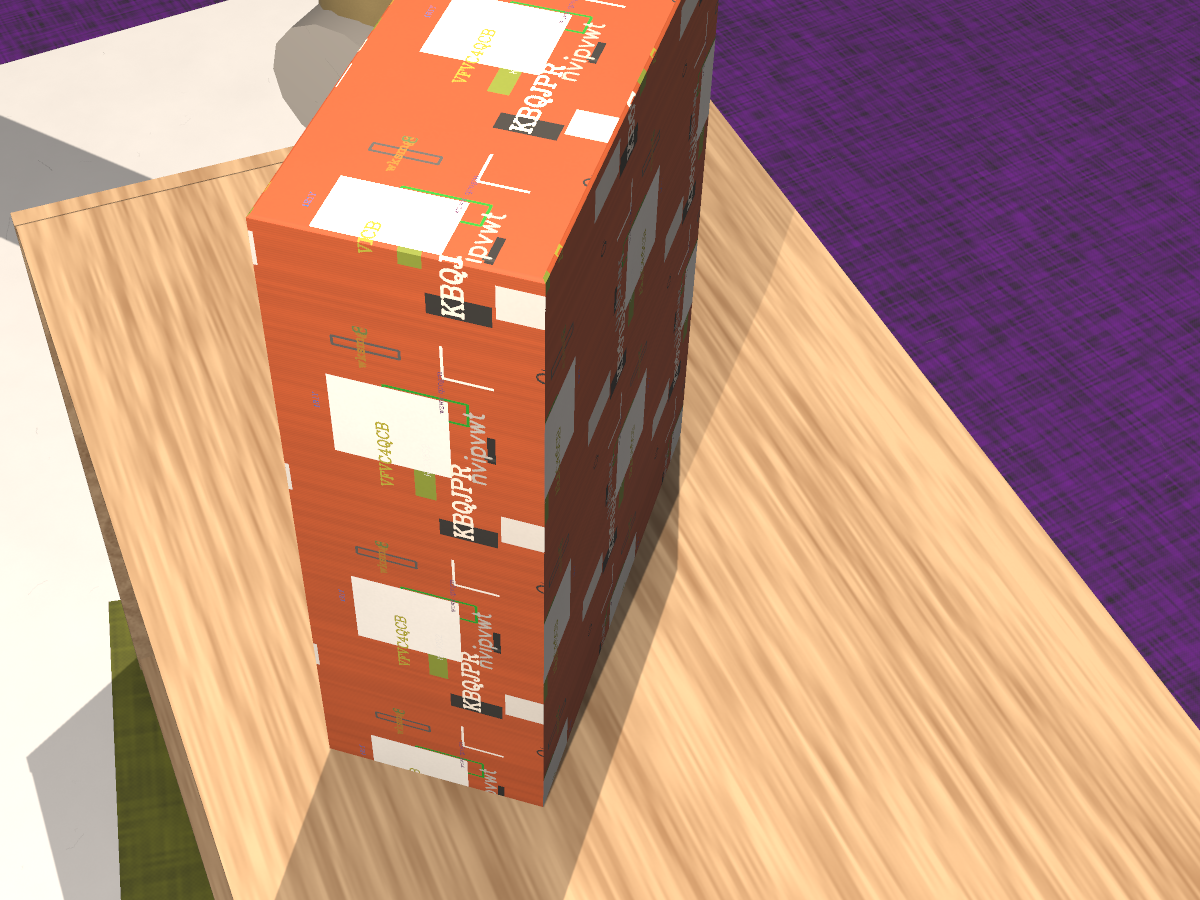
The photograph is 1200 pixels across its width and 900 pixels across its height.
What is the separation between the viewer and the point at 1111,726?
0.537m

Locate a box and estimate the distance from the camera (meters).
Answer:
[483, 361], 0.383 meters

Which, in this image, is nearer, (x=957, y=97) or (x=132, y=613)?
(x=132, y=613)

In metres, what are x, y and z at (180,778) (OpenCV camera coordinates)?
(-0.200, 0.157, 0.842)

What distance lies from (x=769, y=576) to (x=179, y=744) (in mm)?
396

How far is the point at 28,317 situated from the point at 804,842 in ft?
2.348

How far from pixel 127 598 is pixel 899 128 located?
1.634 metres

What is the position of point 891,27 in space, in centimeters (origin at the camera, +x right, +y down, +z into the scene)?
(40.3, -58.3, 243.9)

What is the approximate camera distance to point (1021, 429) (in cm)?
192.8

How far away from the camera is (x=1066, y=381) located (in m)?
1.980

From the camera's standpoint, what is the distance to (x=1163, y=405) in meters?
1.959

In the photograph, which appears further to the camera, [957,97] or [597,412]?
[957,97]

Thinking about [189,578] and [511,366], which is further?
[189,578]

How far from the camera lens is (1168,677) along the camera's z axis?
5.609ft

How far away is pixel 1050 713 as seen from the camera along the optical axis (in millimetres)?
539

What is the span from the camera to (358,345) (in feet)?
1.284

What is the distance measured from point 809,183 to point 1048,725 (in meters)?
1.724

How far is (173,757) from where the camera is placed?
850 mm
